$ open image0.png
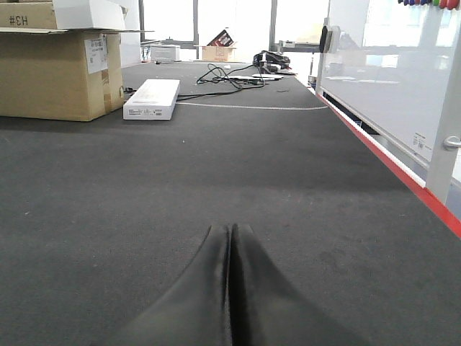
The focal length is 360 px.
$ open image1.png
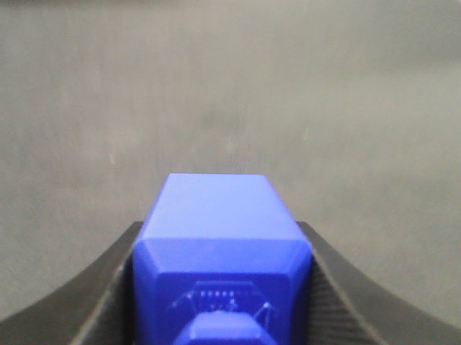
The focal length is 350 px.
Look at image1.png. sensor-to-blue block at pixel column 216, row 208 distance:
11.4 centimetres
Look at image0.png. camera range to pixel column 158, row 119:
106.3 centimetres
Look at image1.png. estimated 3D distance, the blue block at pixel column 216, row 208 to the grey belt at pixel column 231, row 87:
48.5 centimetres
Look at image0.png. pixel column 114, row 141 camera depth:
85.6 centimetres
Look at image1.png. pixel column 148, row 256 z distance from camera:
8.9 centimetres
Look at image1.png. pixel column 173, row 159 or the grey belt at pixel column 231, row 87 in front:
Pixel column 173, row 159
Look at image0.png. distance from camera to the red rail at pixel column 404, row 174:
70.2 centimetres
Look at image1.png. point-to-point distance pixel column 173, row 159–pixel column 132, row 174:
5.6 centimetres
